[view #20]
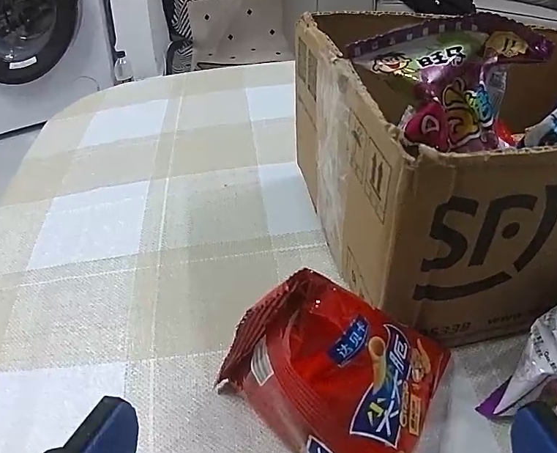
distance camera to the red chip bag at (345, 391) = 16.5 cm
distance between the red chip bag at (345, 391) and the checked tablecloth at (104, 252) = 23.9 cm
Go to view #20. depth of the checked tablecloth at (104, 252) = 33.4 cm
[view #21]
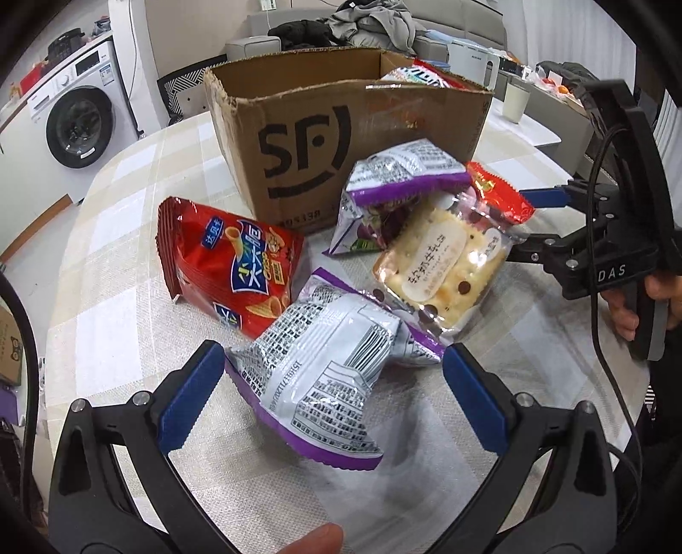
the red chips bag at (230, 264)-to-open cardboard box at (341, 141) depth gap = 2.7 cm
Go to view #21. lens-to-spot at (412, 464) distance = 13.4 cm
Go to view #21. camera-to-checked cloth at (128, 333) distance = 18.9 cm
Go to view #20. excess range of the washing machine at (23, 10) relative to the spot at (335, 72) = 154.9 cm
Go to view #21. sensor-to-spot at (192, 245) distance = 14.5 cm
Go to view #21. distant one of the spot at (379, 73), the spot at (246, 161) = the spot at (379, 73)
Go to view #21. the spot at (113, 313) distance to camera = 19.9 cm
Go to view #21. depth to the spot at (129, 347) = 18.0 cm
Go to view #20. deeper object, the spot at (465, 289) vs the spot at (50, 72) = the spot at (50, 72)
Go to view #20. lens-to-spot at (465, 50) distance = 22.7 cm
